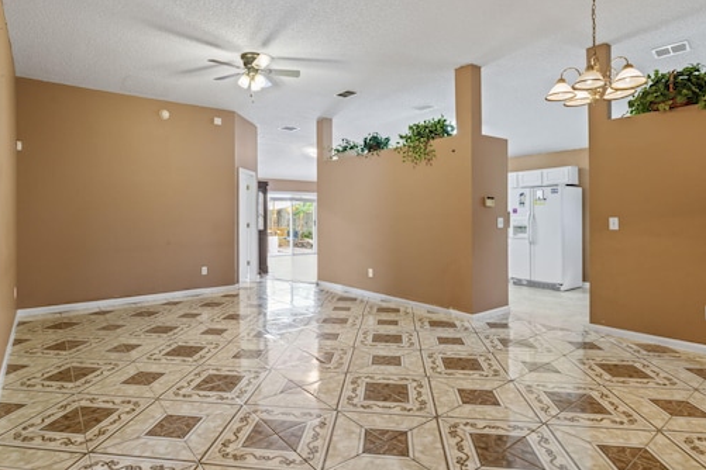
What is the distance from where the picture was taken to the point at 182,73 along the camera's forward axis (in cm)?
465

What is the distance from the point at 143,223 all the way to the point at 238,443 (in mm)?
4250

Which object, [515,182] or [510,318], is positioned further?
[515,182]

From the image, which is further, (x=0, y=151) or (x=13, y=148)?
(x=13, y=148)

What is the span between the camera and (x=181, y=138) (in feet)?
19.0

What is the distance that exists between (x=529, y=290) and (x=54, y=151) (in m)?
7.12

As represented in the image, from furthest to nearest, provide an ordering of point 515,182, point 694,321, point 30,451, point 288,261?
1. point 288,261
2. point 515,182
3. point 694,321
4. point 30,451

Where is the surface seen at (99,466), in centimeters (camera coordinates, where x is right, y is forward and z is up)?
(-120, 193, -109)

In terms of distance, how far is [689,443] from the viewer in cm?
227

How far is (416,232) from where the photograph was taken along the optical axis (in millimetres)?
5313

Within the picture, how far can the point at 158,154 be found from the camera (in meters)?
5.59

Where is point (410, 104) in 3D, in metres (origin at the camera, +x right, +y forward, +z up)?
(0.86, 6.13, 1.97)

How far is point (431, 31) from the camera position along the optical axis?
3760 mm

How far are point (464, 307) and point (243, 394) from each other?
2.88 metres

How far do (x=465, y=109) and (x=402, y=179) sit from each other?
121cm

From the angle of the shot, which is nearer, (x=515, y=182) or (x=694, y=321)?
(x=694, y=321)

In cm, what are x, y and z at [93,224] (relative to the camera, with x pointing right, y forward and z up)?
(-334, 512, 14)

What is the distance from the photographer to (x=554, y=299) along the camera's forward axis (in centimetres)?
621

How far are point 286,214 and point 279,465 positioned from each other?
41.9 ft

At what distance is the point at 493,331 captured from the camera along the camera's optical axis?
4.38 m

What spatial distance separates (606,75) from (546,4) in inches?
44.6

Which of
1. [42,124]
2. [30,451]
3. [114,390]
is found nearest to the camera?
[30,451]

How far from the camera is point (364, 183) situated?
6.03 m
